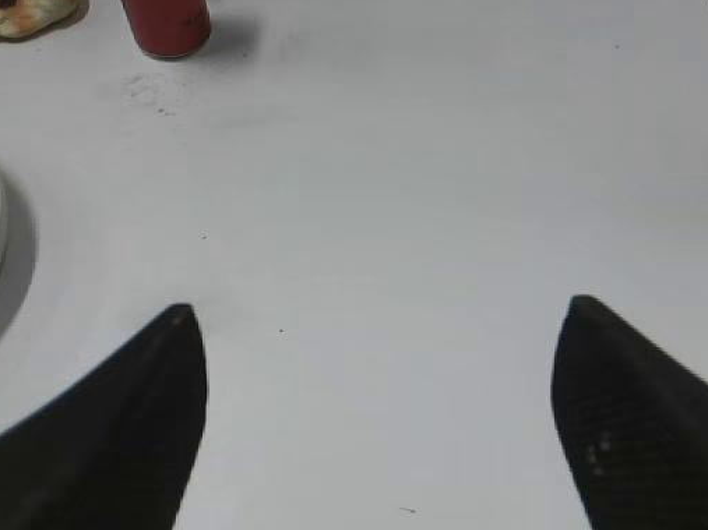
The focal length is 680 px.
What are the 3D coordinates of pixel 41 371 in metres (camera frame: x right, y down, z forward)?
(-0.155, 0.053, 0.359)

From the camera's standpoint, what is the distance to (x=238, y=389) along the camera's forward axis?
0.346m

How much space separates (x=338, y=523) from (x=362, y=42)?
0.324 m

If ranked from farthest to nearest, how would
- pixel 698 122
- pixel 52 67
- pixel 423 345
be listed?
1. pixel 52 67
2. pixel 698 122
3. pixel 423 345

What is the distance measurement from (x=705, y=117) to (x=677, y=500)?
409 millimetres

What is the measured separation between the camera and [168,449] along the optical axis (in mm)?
104

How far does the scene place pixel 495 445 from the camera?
12.68 inches

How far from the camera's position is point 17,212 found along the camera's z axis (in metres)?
0.417

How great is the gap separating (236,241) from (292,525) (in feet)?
0.514

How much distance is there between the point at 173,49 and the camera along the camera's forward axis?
482mm

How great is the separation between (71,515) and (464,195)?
0.348 m

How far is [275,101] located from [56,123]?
0.142m

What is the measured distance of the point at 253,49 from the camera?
486 millimetres

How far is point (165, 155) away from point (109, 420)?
372 millimetres

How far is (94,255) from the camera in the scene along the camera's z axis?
0.396 meters

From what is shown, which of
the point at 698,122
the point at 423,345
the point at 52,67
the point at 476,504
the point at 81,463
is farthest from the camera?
the point at 52,67

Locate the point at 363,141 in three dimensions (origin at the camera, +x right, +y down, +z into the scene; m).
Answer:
(0.006, -0.079, 0.431)

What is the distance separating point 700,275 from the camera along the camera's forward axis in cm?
36.2

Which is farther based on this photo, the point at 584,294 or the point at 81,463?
the point at 584,294

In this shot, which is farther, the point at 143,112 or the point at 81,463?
the point at 143,112

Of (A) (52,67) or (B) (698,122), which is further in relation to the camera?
(A) (52,67)

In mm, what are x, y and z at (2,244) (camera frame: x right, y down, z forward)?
(-190, -12, 386)

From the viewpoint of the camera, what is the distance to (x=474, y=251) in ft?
1.247
